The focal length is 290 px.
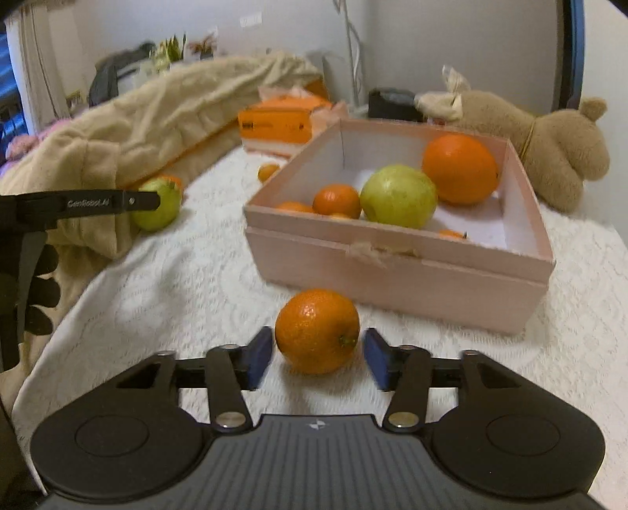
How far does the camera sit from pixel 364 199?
23.1 cm

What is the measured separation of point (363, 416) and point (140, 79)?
8.426 ft

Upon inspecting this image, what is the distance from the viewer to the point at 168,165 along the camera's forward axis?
0.371 m

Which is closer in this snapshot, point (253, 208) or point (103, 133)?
point (253, 208)

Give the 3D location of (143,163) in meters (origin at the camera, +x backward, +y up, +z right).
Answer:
(-0.328, 0.135, -0.233)

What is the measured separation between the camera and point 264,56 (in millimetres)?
599

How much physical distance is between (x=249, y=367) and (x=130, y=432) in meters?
0.050

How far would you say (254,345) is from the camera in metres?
0.106

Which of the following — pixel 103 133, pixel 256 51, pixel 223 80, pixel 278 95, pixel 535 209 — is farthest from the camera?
pixel 256 51

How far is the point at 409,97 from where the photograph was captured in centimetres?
139.7

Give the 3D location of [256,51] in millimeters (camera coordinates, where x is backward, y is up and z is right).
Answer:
(-1541, 1410, -400)

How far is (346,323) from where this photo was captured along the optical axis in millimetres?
135

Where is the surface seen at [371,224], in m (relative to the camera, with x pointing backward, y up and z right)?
(-0.155, 0.021, 0.029)

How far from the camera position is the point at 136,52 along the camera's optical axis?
1.564 meters

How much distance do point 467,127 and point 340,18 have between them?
1467 millimetres

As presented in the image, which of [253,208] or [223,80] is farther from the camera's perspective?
[223,80]

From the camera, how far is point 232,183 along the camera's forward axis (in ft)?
1.191

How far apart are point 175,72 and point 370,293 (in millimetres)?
501

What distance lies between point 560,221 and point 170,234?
436 mm

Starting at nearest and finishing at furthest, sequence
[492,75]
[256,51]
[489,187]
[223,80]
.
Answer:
[489,187] → [223,80] → [492,75] → [256,51]

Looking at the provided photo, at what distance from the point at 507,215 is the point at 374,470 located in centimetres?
26.6

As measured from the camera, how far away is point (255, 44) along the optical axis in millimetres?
1512
